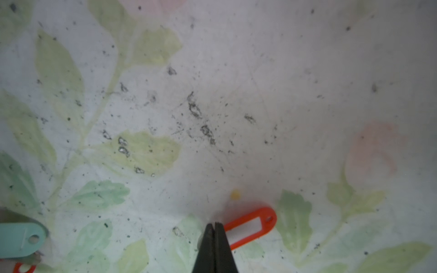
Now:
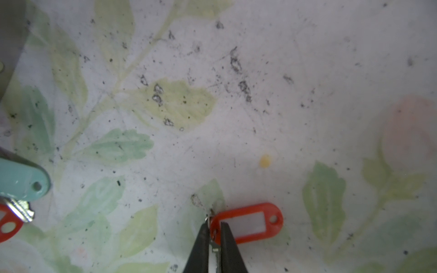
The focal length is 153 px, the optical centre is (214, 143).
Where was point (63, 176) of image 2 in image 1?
[55, 224]
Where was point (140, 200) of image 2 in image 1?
[128, 236]
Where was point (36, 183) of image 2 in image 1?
[33, 236]
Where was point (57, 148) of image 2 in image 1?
[42, 202]
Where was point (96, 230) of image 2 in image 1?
[96, 262]
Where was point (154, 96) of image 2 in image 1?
[120, 148]
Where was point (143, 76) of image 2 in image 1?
[104, 131]
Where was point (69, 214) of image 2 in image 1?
[70, 252]
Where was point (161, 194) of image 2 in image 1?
[146, 230]
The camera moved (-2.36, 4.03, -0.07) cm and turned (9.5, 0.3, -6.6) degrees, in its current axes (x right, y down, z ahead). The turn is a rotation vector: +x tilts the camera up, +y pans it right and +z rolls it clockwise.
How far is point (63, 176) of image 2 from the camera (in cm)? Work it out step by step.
In image 1: (55, 224)
Lens distortion: small, but non-square pixels can throw off triangulation
Depth by eye ≈ 10.6 cm
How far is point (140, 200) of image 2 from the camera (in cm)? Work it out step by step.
In image 1: (128, 236)
Lens distortion: small, but non-square pixels can throw off triangulation
Depth by eye ≈ 10.5 cm
